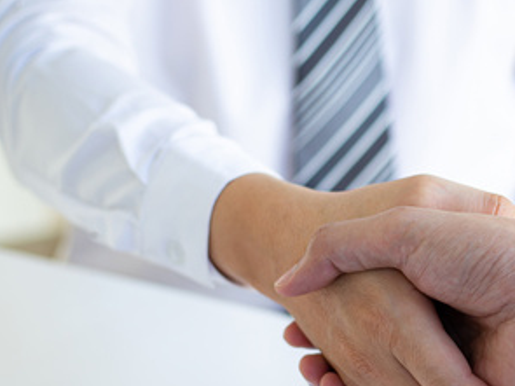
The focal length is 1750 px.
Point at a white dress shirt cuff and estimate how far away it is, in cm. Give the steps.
Position in the image: (189, 203)
Opposite edges: (173, 269), (208, 135)
Size in the image = sqrt((208 - 173)^2 + (269 - 135)^2) = 138 px
Real size ≈ 9.0 cm
Distance from the camera = focal length * real size / size in the image = 1750 * 9.0 / 138 = 114.1 cm
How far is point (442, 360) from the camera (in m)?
0.941
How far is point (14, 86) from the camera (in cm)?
126.0
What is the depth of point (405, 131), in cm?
148.4
